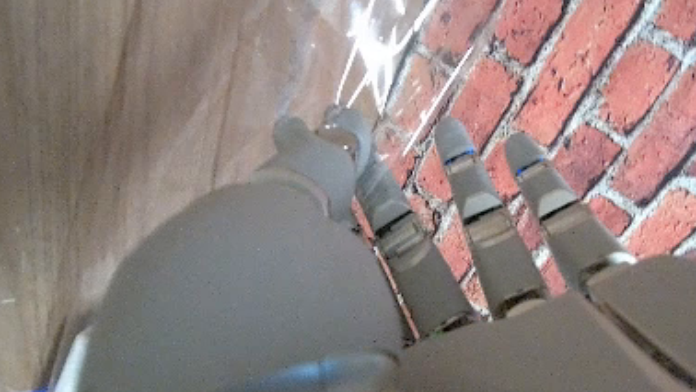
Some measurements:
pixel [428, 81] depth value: 506 millimetres
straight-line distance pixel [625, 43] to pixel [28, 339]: 523 millimetres
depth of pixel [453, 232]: 561 millimetres
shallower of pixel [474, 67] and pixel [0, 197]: pixel [0, 197]
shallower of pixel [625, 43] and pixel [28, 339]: pixel [28, 339]
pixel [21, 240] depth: 159 millimetres
